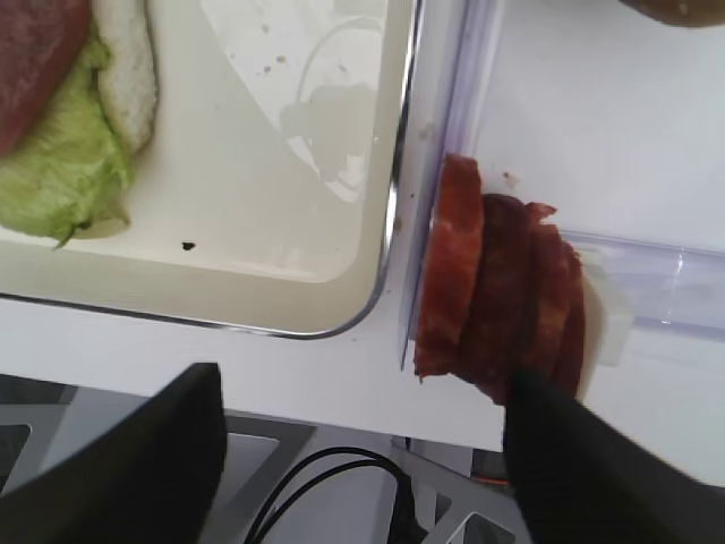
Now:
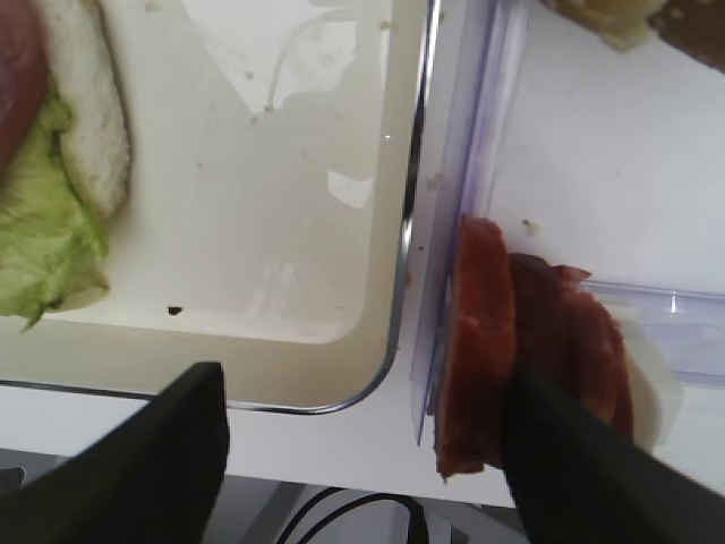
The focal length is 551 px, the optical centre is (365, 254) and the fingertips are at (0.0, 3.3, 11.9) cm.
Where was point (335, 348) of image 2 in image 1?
[332, 286]
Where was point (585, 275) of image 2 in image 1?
[551, 211]
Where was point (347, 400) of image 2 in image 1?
[339, 327]
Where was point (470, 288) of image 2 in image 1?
[447, 200]
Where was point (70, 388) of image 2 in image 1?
[88, 306]
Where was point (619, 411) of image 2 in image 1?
[571, 319]
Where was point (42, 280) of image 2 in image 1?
[75, 202]
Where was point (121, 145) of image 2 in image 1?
[150, 87]
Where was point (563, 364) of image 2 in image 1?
[525, 277]
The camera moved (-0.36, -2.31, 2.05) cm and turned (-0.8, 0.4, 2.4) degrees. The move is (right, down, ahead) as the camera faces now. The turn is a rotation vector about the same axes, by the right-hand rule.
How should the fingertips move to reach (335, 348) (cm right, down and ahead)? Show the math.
In image 1: (332, 286)
Lens distortion: small
With the camera's turn undone = (332, 286) rotated by (0.8, -0.4, -2.4) degrees = (329, 280)
Parallax in y = 280 − 348 = -68 px
Pixels from centre = 280 − 254 = 26 px
Depth = (focal length × move down − pixels from centre × move ahead) ÷ parallax = (551 × (-2.31) − 26 × 2.05) ÷ (-68) = (-1272.81 − 53.3) ÷ (-68) = -1326.11 ÷ (-68) = 19.5 cm
Right of the camera = (x − centre x) × depth ÷ focal length = (335 − 365) × 19.5 ÷ 551 = -1.1 cm
Down from the camera = (y − centre y) × depth ÷ focal length = (348 − 254) × 19.5 ÷ 551 = 3.3 cm
Offset = (right, down, depth) − fingertips = (-1.1, 3.3, 19.5) − (0.0, 3.3, 11.9) = (-1.1, 0.0, 7.6) cm
Would closing now pinch that exact spot? no
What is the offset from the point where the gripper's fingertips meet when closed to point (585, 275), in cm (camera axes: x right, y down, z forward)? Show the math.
In image 1: (551, 211)
Lens distortion: small
With the camera's turn undone = (551, 211) rotated by (0.8, -0.4, -2.4) degrees = (545, 196)
Parallax in y = 196 − 275 = -79 px
Pixels from centre = 196 − 254 = -58 px
Depth = (focal length × move down − pixels from centre × move ahead) ÷ parallax = (551 × (-2.31) − (-58) × 2.05) ÷ (-79) = (-1272.81 − (-118.9)) ÷ (-79) = -1153.91 ÷ (-79) = 14.6 cm
Right of the camera = (x − centre x) × depth ÷ focal length = (585 − 365) × 14.6 ÷ 551 = 5.8 cm
Down from the camera = (y − centre y) × depth ÷ focal length = (275 − 254) × 14.6 ÷ 551 = 0.6 cm
Offset = (right, down, depth) − fingertips = (5.8, 0.6, 14.6) − (0.0, 3.3, 11.9) = (5.8, -2.7, 2.7) cm
Would closing now pinch that exact spot? no
